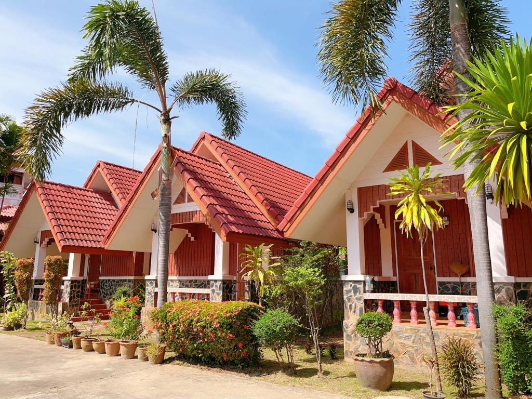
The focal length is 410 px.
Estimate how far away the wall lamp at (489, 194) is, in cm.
815.6
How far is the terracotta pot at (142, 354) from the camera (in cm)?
988.3
